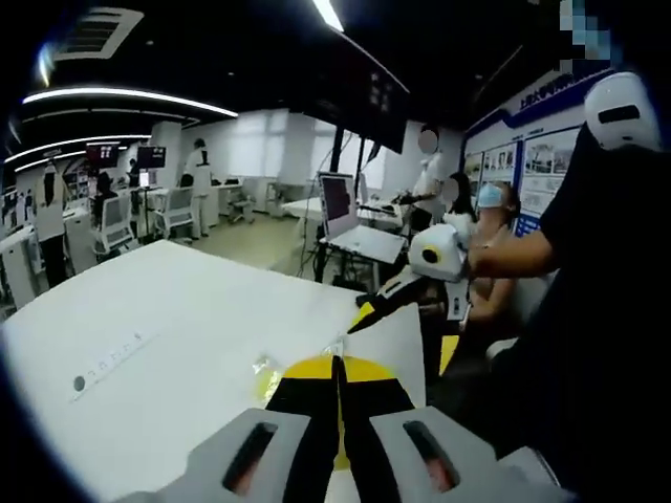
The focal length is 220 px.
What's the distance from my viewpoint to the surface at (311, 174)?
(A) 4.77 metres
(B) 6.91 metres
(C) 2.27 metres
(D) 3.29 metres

A

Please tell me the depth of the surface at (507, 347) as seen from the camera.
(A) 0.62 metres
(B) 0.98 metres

A

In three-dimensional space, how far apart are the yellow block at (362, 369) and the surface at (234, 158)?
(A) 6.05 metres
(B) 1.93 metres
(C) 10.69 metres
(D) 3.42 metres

A

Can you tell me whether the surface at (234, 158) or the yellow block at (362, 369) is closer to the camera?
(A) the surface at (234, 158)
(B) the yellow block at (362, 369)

B

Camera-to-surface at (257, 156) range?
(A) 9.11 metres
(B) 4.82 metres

B

